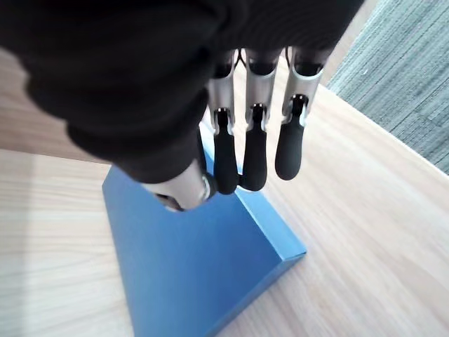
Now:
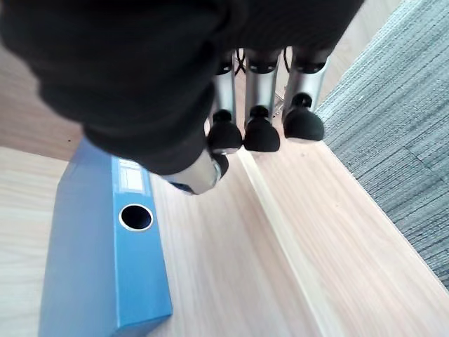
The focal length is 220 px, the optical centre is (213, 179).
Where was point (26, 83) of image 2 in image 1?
hidden
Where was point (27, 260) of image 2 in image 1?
[97, 258]
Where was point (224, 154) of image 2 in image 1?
moved
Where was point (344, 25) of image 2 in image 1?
on the gripper
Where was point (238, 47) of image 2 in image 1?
on the gripper
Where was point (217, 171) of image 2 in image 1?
moved
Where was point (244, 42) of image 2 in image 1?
on the gripper
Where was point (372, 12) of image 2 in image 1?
out of view
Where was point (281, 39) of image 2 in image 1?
on the gripper
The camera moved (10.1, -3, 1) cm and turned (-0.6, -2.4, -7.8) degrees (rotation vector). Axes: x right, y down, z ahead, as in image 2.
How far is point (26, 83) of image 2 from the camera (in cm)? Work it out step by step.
In image 1: hidden, so can't triangulate
Depth by eye ≈ 35.2 cm
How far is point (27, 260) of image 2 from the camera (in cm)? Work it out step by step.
In image 1: (97, 258)
Lens distortion: small
With the camera's turn undone = (97, 258) rotated by (0.6, 2.4, 7.8) degrees = (100, 238)
Disparity in x = 100 − 27 = 73 px
Pixels from centre = 100 − 213 = -113 px
Depth = (focal length × move right − pixels from centre × move ahead) ÷ disparity = (220 × 10.1 − (-113) × 1) ÷ 73 = (2222 − (-113)) ÷ 73 = 2335 ÷ 73 = 32.0 cm
